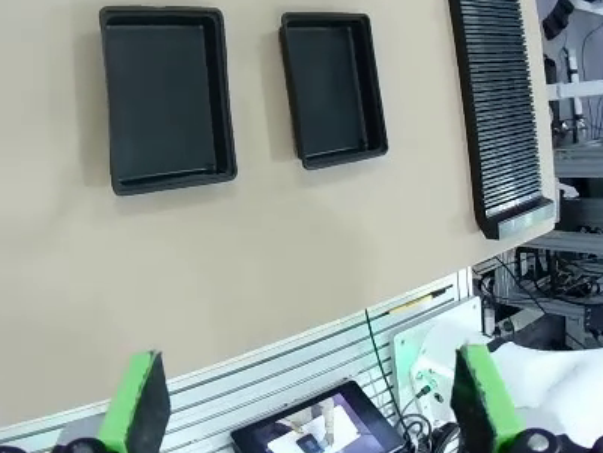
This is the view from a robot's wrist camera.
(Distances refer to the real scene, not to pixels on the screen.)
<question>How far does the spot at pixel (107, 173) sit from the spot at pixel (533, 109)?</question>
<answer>739 millimeters</answer>
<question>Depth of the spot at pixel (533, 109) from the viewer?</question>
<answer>904 millimeters</answer>
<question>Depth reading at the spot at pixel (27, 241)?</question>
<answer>496 millimeters</answer>
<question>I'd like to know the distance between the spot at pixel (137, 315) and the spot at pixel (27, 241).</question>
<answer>144 millimeters</answer>
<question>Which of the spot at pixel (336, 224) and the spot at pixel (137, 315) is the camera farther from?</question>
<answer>The spot at pixel (336, 224)</answer>
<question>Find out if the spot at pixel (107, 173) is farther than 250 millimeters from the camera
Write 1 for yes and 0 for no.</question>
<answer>1</answer>
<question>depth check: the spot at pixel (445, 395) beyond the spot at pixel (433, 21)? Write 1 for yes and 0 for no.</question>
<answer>1</answer>
